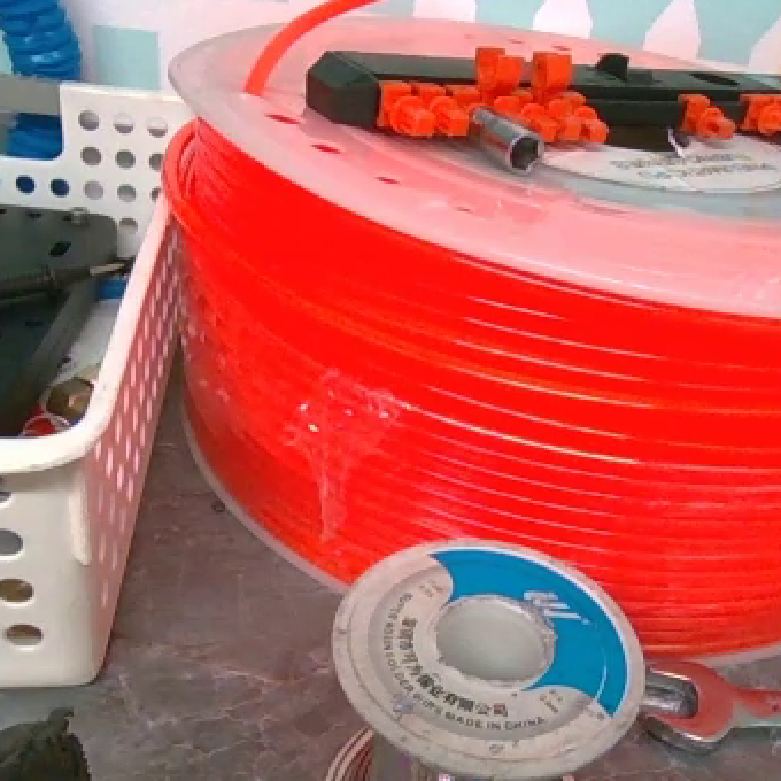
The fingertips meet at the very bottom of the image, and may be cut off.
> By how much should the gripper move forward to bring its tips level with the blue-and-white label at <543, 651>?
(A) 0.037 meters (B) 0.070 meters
(B)
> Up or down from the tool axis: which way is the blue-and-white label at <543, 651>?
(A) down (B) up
(A)
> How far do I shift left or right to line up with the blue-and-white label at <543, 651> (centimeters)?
Right: 1.1 centimeters.
